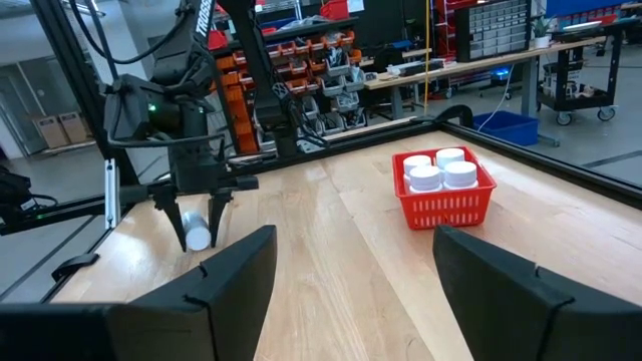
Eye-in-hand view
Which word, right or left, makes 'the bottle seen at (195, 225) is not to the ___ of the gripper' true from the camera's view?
right
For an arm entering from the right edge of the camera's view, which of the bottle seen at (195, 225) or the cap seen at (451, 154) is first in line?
the cap
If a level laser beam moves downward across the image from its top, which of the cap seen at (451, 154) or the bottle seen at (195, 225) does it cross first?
the cap
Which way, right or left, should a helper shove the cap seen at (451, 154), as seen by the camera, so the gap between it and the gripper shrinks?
left
